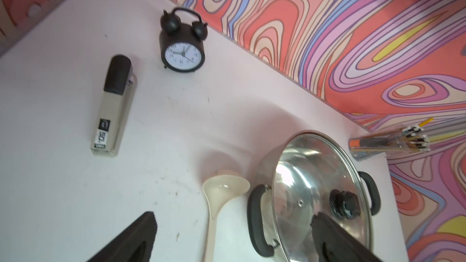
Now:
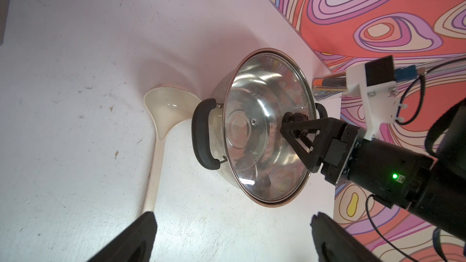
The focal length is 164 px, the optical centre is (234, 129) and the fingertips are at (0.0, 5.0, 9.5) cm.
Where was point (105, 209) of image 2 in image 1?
out of view
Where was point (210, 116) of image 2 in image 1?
[261, 202]
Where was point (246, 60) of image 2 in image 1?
[287, 143]
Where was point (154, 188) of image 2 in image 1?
out of view
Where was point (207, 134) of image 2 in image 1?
[261, 221]
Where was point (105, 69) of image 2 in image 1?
[174, 161]
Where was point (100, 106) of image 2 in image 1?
[169, 192]
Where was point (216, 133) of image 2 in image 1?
[265, 216]
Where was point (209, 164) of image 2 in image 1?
[264, 251]
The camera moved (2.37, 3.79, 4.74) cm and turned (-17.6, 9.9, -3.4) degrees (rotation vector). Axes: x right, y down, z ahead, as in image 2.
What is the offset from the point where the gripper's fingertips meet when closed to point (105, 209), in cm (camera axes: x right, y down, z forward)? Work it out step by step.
Same point in image 1: out of view, so can't triangulate
Estimated depth ≈ 23.2 cm
Right of the camera ≈ -18.3 cm
Down from the camera ≈ 10.7 cm
Offset = (right, down, depth) − fingertips = (-18.3, 10.7, 23.2) − (0.0, 5.0, 9.5) = (-18.3, 5.7, 13.7) cm
Between the fingers? no
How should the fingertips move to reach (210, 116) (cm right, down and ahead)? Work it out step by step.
Same point in image 1: (261, 202)
Lens distortion: small, but non-square pixels can throw off triangulation
Estimated depth ≈ 22.9 cm
Right of the camera = (x − centre x) × depth ÷ focal length = (210 − 234) × 22.9 ÷ 164 = -3.4 cm
Down from the camera = (y − centre y) × depth ÷ focal length = (116 − 129) × 22.9 ÷ 164 = -1.8 cm
Offset = (right, down, depth) − fingertips = (-3.4, -1.8, 22.9) − (0.0, 5.0, 9.5) = (-3.4, -6.8, 13.4) cm
Between the fingers? no
